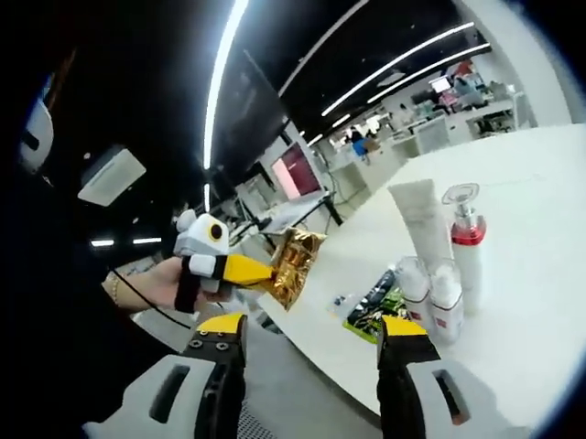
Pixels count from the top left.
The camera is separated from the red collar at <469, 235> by 134mm.
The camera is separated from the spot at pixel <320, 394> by 207mm.
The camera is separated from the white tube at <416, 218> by 184mm.
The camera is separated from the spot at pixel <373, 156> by 2669mm.
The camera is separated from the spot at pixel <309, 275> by 537mm.
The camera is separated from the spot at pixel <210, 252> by 241mm.
